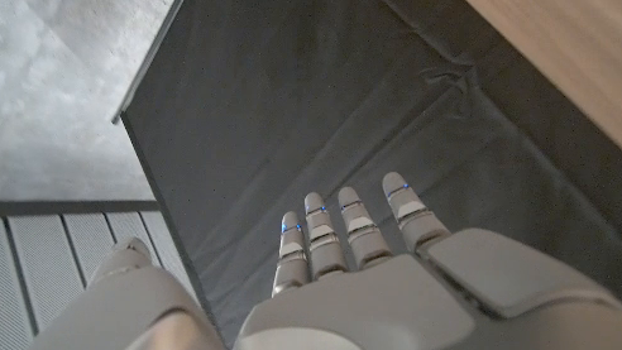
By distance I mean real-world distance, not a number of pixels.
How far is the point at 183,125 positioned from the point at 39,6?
1.683 feet

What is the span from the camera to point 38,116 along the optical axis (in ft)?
3.31

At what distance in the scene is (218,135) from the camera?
784mm

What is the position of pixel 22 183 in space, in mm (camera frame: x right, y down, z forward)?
(-1286, 36, 1159)

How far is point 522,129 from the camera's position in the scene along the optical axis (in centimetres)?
47.8

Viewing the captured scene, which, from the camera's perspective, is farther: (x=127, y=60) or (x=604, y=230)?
(x=127, y=60)

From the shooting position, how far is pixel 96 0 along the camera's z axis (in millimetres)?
882

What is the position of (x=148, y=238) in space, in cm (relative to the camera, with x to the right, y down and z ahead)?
(-95.2, 34.1, 155.2)

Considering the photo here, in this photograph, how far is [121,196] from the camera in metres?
1.56

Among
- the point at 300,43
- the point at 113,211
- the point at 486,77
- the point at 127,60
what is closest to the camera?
the point at 486,77

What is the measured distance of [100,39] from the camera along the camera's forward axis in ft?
3.15

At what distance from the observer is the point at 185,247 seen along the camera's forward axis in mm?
815

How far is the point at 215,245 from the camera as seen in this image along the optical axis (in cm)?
75.6

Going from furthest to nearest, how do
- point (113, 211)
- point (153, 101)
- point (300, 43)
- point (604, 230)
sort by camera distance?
1. point (113, 211)
2. point (153, 101)
3. point (300, 43)
4. point (604, 230)

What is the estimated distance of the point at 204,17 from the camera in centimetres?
84.4

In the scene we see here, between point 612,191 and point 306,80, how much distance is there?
0.54 m

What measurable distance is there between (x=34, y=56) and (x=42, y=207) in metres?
0.75

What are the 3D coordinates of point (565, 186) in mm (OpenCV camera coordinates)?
(378, 18, 450)

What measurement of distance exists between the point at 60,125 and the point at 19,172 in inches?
11.49

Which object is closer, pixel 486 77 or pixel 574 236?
pixel 574 236

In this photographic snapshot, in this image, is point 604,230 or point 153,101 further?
point 153,101

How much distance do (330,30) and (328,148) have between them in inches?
9.28

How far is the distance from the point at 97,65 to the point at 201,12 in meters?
0.49
